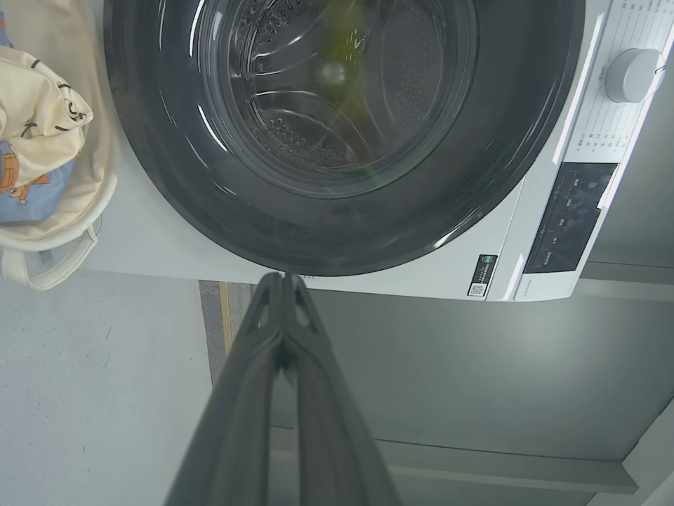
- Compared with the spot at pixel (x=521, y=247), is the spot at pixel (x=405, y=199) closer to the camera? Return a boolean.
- True
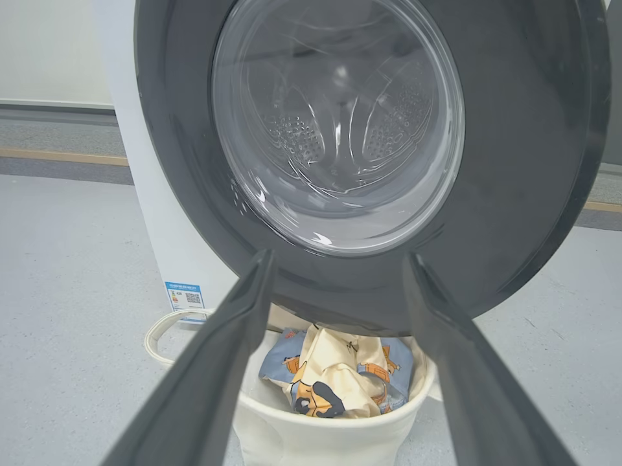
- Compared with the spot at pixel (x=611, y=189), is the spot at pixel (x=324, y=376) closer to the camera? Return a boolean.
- True
